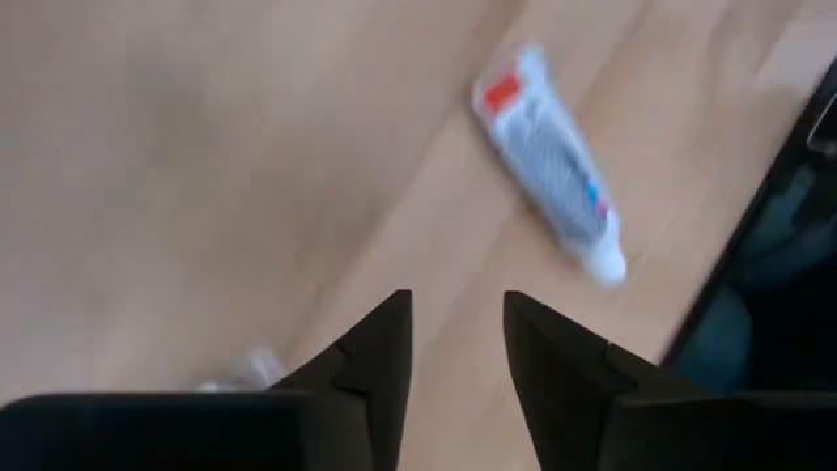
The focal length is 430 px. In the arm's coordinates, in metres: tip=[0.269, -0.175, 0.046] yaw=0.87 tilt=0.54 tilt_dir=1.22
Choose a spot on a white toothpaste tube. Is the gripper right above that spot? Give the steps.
White toothpaste tube: pixel (549, 165)
Going straight down, the gripper lands at: (381, 271)
Gap right in the picture ≈ 0.061 m
Gap up in the picture ≈ 0.037 m
Picture right, in the arm's axes = (cos(yaw), sin(yaw)) = (cos(0.87), sin(0.87)) = (0.645, 0.764)
Picture up, in the arm's axes = (-sin(yaw), cos(yaw)) = (-0.764, 0.645)
Move = gap right × picture right + gap up × picture up = 0.061 × (0.645, 0.764) + 0.037 × (-0.764, 0.645) = (0.011, 0.070) m
Target = tip + move = (0.269, -0.175) + (0.011, 0.070) = (0.280, -0.105) m
Distance to move = √(0.011² + 0.070²) = 0.071 m
Lined up (within 0.02 m)? 0.071 ≥ 0.02, so no
